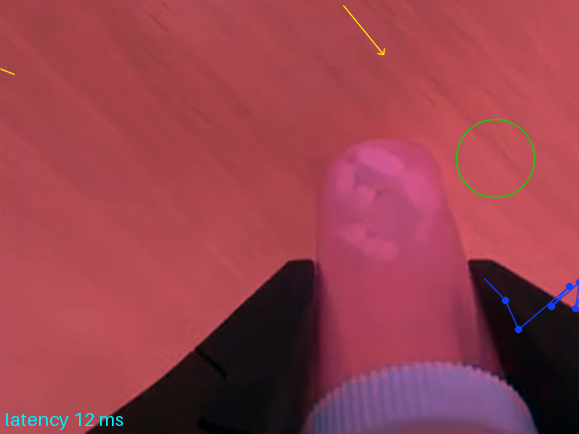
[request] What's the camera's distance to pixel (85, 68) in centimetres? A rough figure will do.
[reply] Approximately 12 cm
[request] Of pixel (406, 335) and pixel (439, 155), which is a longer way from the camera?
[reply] Pixel (439, 155)
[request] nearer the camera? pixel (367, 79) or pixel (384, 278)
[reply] Pixel (384, 278)
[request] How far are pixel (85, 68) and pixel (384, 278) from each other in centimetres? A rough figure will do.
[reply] Approximately 6 cm
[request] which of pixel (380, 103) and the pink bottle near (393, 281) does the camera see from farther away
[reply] Pixel (380, 103)
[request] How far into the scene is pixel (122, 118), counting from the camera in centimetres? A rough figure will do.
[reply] Approximately 12 cm
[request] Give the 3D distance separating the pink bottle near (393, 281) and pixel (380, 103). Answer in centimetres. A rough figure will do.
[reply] Approximately 4 cm
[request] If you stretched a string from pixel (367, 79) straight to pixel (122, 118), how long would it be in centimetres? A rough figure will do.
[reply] Approximately 4 cm
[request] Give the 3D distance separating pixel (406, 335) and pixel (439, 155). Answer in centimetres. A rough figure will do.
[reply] Approximately 5 cm
